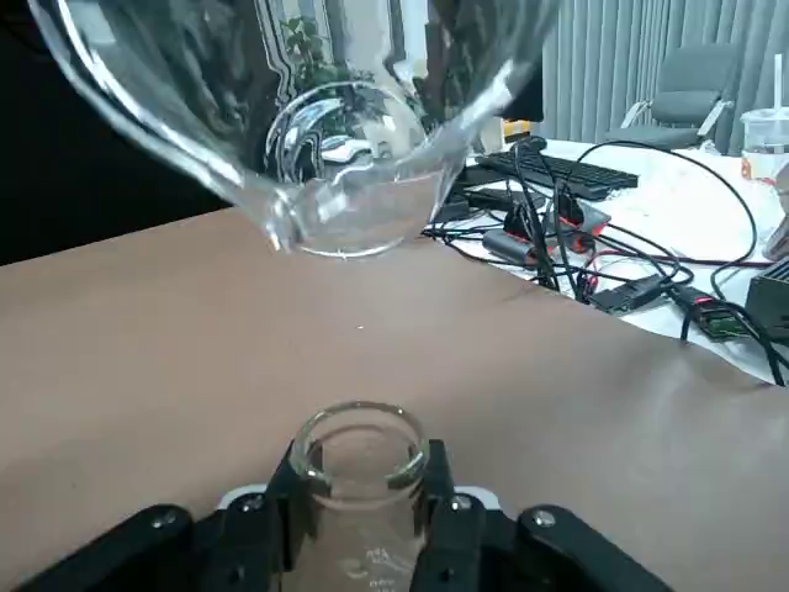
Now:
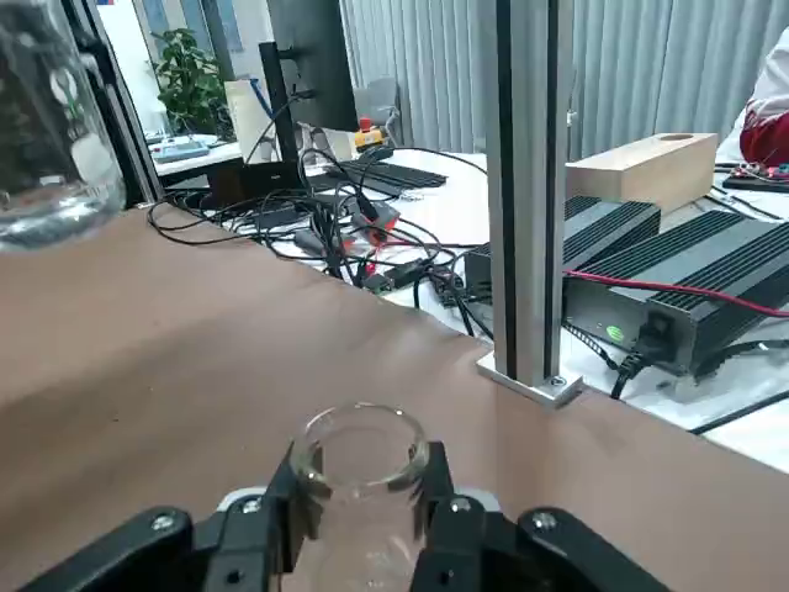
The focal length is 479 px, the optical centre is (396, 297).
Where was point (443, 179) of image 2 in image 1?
[632, 178]
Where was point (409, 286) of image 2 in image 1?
[652, 308]
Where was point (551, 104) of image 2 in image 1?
out of view
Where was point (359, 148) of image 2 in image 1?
[508, 138]
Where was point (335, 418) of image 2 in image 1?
moved
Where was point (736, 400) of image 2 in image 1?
out of view
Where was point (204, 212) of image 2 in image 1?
hidden
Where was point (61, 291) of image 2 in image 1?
[243, 280]
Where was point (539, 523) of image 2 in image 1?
on the gripper
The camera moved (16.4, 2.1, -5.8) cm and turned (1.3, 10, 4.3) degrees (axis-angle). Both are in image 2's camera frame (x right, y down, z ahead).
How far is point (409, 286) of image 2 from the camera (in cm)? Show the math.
Same point in image 1: (652, 308)
Lens distortion: small
Corrected for the turn = (652, 308) rotated by (-1.3, -10, -4.3) degrees = (553, 303)
Shift in x = 553 - 409 = 144 px
Pixels from centre = 553 - 396 = 157 px
Depth = (focal length * move right - pixels from centre * move ahead) / shift = (479 * 16.4 - 157 * (-5.8)) / 144 = (7855.6 - (-910.6)) / 144 = 8766.2 / 144 = 60.9 cm
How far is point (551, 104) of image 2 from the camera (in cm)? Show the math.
Same point in image 1: out of view, so can't triangulate
Depth by eye ≈ 29.3 cm
